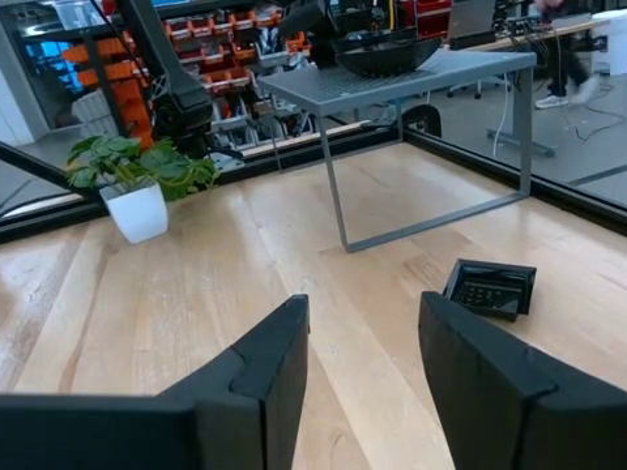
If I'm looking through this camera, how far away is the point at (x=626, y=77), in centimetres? Around 391.1 centimetres.
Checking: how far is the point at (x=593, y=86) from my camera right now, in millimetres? The depth is 3588 millimetres.
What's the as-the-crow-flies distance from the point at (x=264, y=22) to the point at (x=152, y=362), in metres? roughly 2.109 metres
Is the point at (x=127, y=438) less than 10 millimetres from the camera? no
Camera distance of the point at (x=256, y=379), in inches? 2.4 inches.
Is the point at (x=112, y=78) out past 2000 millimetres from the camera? yes
